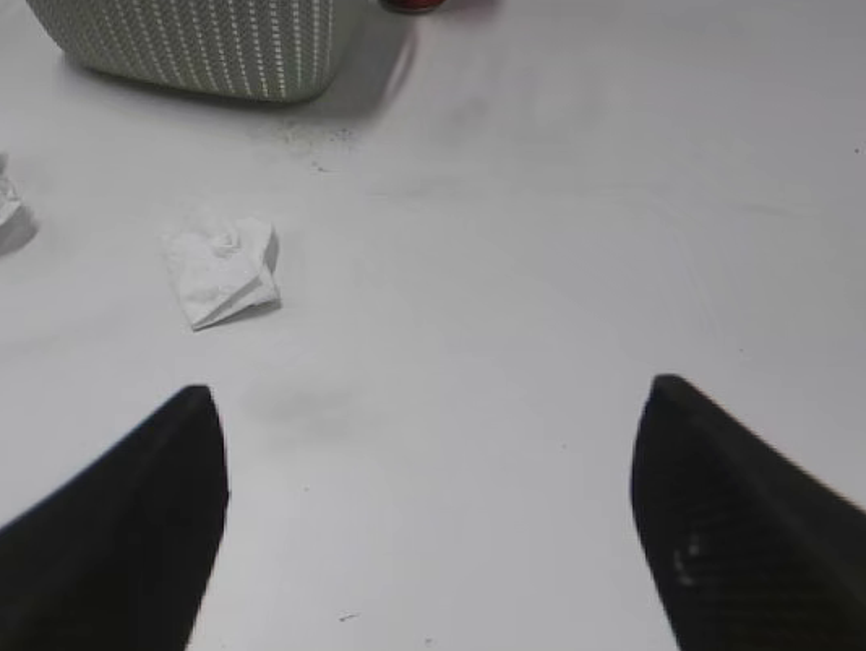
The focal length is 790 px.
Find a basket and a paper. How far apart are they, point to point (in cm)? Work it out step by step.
Basket: at (229, 8), depth: about 40.8 cm
Paper: at (218, 257), depth: about 40.5 cm
Gap across the image: about 12.7 cm
Depth gap = 40.8 - 40.5 = 0.3 cm
Straight-line distance = sqrt(gap across the image^2 + depth gap^2) = sqrt(12.7^2 + 0.3^2) = 12.7 cm
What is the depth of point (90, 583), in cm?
7.6
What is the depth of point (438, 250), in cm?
40.7
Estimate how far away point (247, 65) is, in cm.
43.9
